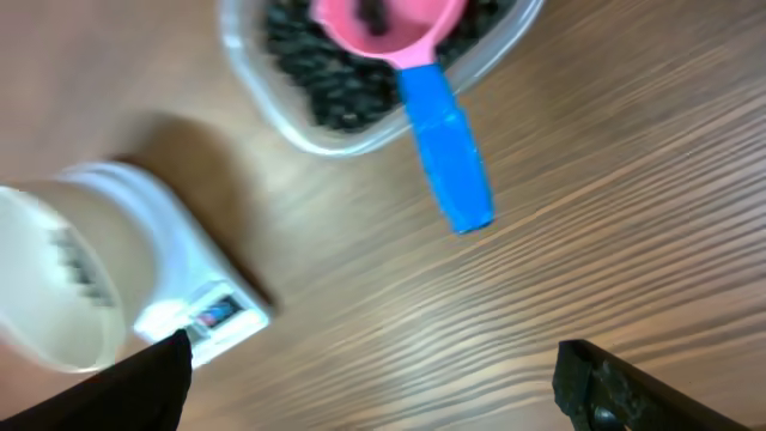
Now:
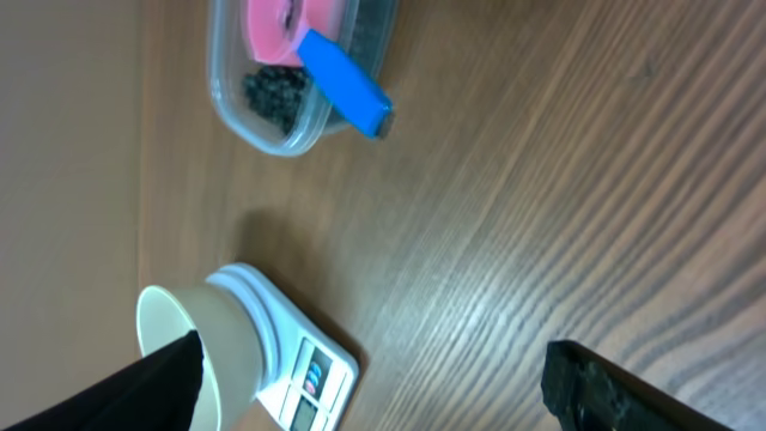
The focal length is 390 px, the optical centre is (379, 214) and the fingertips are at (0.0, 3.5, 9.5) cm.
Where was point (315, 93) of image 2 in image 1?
[400, 122]
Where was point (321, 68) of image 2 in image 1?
[436, 149]
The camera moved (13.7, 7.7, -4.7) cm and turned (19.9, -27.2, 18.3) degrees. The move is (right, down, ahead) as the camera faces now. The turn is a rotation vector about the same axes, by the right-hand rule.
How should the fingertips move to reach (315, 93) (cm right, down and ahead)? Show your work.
In image 1: (400, 122)
Lens distortion: small
Corrected for the turn = (400, 122) rotated by (-19.9, 27.2, -18.3) degrees = (589, 222)
Parallax in x = 589 − 315 = 274 px
Pixels from centre = 589 − 379 = 210 px
Depth = (focal length × move right − pixels from centre × move ahead) ÷ parallax = (390 × 13.7 − 210 × (-4.7)) ÷ 274 = (5343 − (-987)) ÷ 274 = 6330 ÷ 274 = 23.1 cm
Right of the camera = (x − centre x) × depth ÷ focal length = (315 − 379) × 23.1 ÷ 390 = -3.8 cm
Down from the camera = (y − centre y) × depth ÷ focal length = (93 − 214) × 23.1 ÷ 390 = -7.2 cm
Offset = (right, down, depth) − fingertips = (-3.8, -7.2, 23.1) − (0.0, 3.5, 9.5) = (-3.8, -10.7, 13.6) cm
Between the fingers? no
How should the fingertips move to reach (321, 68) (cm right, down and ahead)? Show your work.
In image 1: (436, 149)
Lens distortion: small
Corrected for the turn = (436, 149) rotated by (-19.9, 27.2, -18.3) degrees = (648, 235)
Parallax in x = 648 − 321 = 327 px
Pixels from centre = 648 − 379 = 269 px
Depth = (focal length × move right − pixels from centre × move ahead) ÷ parallax = (390 × 13.7 − 269 × (-4.7)) ÷ 327 = (5343 − (-1264.3)) ÷ 327 = 6607.3 ÷ 327 = 20.2 cm
Right of the camera = (x − centre x) × depth ÷ focal length = (321 − 379) × 20.2 ÷ 390 = -3.0 cm
Down from the camera = (y − centre y) × depth ÷ focal length = (68 − 214) × 20.2 ÷ 390 = -7.6 cm
Offset = (right, down, depth) − fingertips = (-3.0, -7.6, 20.2) − (0.0, 3.5, 9.5) = (-3.0, -11.1, 10.7) cm
Between the fingers? no
